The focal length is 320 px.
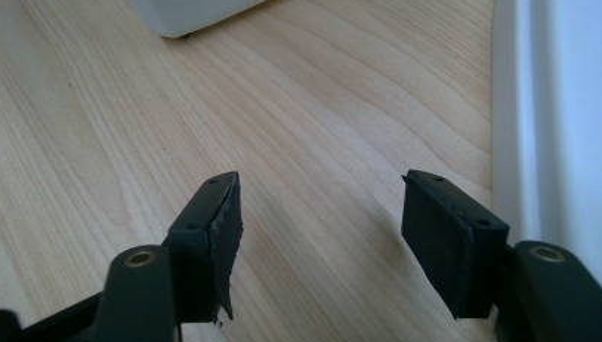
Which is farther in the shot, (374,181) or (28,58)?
(28,58)

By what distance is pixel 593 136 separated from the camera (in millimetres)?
95

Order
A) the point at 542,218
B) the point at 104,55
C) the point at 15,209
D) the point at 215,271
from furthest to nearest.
the point at 104,55 → the point at 15,209 → the point at 542,218 → the point at 215,271

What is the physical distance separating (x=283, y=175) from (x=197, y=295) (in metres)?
0.061

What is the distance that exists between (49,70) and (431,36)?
0.171m

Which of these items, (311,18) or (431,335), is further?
(311,18)

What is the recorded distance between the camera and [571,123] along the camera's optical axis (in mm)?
97

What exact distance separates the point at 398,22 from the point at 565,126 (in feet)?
0.265

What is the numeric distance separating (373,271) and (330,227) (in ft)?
0.067

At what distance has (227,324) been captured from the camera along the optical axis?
102 millimetres

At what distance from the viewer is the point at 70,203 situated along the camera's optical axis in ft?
0.387

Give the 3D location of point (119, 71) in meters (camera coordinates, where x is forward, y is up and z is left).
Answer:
(0.140, 0.044, 0.080)

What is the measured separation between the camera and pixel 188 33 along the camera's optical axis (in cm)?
13.7

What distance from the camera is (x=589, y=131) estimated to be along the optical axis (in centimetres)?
9.6

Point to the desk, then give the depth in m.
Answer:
(317, 105), 0.131 m

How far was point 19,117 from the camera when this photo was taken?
132mm

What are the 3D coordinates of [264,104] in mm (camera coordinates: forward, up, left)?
(132, 27, 15)

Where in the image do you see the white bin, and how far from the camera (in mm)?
(190, 12), 128 mm

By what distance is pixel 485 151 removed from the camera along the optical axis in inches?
4.80
